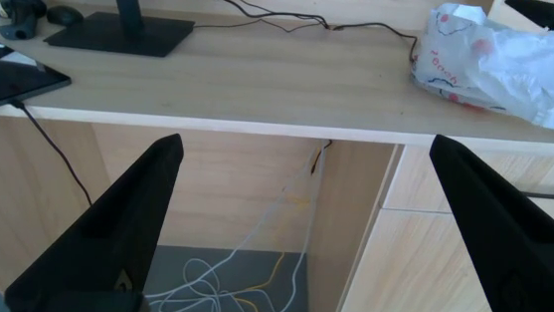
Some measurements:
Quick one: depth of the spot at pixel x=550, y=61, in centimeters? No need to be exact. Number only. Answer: 39
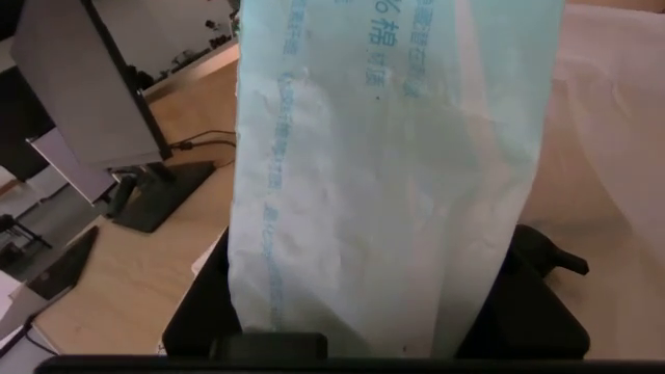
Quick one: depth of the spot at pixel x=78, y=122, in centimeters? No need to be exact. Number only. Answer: 64
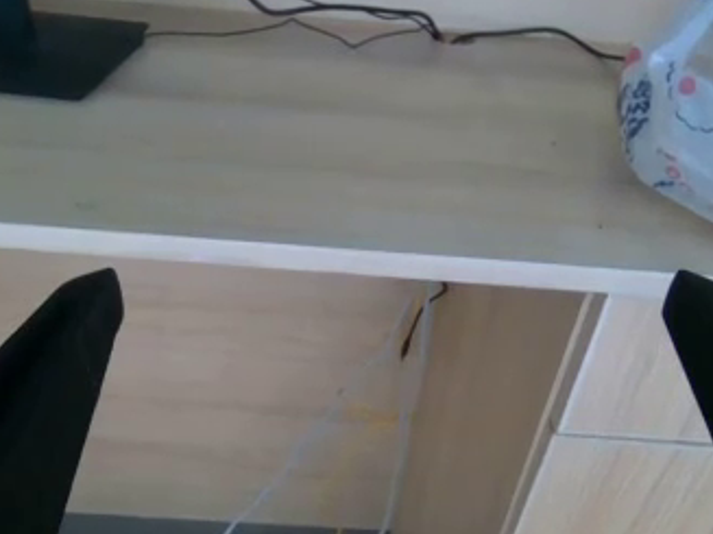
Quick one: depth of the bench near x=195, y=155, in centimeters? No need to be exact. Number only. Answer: 53
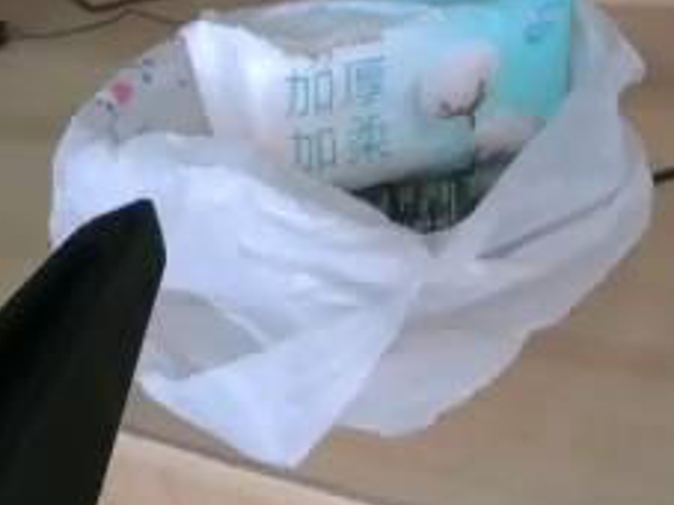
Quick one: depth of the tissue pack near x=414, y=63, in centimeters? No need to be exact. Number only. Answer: 49
